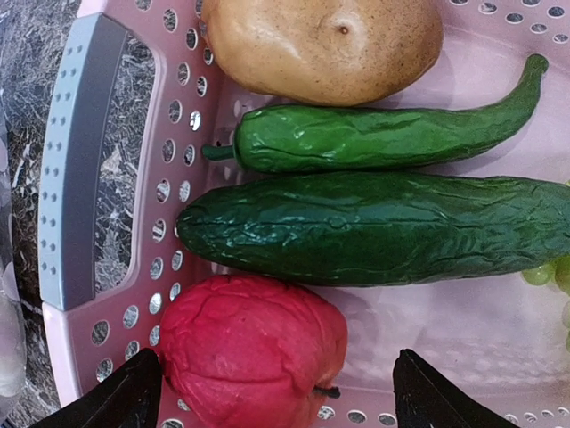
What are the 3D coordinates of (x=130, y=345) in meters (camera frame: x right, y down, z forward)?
(-0.052, 0.047, 0.093)

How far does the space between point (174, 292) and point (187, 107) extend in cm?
7.5

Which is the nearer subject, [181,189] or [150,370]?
[150,370]

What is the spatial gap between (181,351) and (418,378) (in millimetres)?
71

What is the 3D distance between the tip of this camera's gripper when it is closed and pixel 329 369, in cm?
1.8

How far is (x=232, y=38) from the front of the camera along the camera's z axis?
0.275 ft

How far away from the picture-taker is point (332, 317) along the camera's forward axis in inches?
3.84

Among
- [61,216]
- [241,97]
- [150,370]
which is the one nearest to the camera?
[61,216]

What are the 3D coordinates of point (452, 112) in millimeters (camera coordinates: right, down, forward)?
(67, -39, 98)

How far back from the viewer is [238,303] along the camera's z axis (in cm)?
8.8

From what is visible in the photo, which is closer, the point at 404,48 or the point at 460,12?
the point at 404,48

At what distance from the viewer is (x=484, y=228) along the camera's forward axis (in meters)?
0.081

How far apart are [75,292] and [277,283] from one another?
0.205 feet

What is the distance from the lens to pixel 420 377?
0.239ft

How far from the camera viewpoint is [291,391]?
0.075 meters

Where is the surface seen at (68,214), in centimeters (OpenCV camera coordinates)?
(-5.2, 0.0, 6.4)

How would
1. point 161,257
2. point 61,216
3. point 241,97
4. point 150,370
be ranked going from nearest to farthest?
1. point 61,216
2. point 150,370
3. point 161,257
4. point 241,97

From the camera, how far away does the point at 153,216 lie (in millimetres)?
100

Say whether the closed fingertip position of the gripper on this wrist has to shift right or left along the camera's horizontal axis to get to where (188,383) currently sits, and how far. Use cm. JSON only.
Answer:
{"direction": "left", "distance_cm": 2.7}

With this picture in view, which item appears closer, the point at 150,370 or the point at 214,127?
the point at 150,370

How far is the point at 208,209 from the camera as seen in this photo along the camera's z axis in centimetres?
10.6

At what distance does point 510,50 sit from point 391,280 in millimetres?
132

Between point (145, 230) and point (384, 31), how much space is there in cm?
9.8

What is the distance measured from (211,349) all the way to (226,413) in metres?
0.020

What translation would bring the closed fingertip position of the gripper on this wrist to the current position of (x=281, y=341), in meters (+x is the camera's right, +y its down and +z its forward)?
(0.001, -0.017, -0.014)

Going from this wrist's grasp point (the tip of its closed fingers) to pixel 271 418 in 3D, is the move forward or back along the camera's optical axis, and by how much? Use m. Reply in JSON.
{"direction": "back", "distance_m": 0.021}

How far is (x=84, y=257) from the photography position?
71 mm
